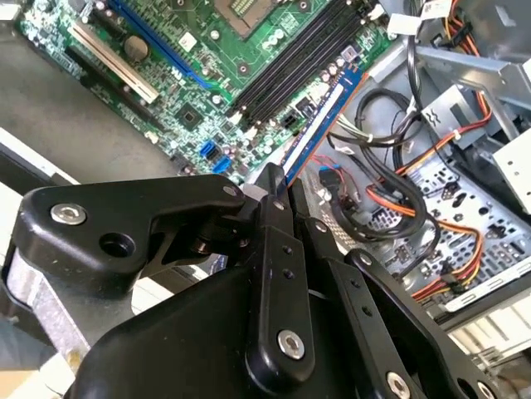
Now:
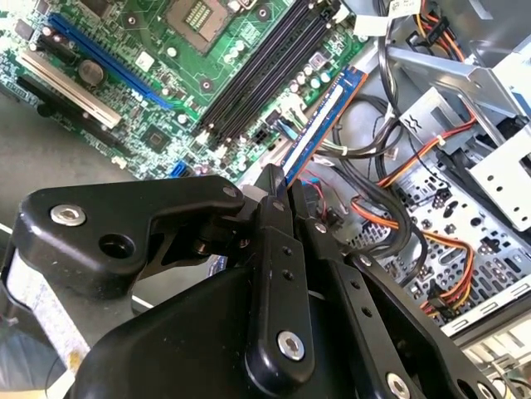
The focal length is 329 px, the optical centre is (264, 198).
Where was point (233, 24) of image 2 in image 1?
[274, 13]
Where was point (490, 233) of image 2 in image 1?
[497, 221]
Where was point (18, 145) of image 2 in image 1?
[65, 111]
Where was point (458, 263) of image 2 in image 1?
[466, 247]
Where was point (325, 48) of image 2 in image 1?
[357, 43]
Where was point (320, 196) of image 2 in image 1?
[341, 180]
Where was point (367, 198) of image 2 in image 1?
[380, 187]
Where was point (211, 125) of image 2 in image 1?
[244, 108]
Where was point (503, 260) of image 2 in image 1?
[508, 244]
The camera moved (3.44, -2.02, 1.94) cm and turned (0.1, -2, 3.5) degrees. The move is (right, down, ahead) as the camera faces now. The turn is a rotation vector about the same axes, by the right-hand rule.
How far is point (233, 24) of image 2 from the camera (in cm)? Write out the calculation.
Match in image 1: (274, 13)
Lens distortion: small
Without the rotation = (274, 13) rotated by (-0.1, 2, -3.5) degrees = (274, 13)
Shift in x = 274 - 233 = 41 px
Pixels from centre = 274 - 264 = 10 px
Depth = (focal length × move right - pixels from centre × move ahead) / shift = (329 × 3.44 - 10 × 1.94) / 41 = (1131.76 - 19.4) / 41 = 1112.36 / 41 = 27.1 cm
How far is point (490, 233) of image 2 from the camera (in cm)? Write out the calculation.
Match in image 1: (497, 221)
Lens distortion: small
Without the rotation = (497, 221) rotated by (-0.1, 2, -3.5) degrees = (516, 207)
Shift in x = 516 - 490 = 26 px
Pixels from centre = 516 - 264 = 252 px
Depth = (focal length × move right - pixels from centre × move ahead) / shift = (329 × 3.44 - 252 × 1.94) / 26 = (1131.76 - 488.88) / 26 = 642.88 / 26 = 24.7 cm
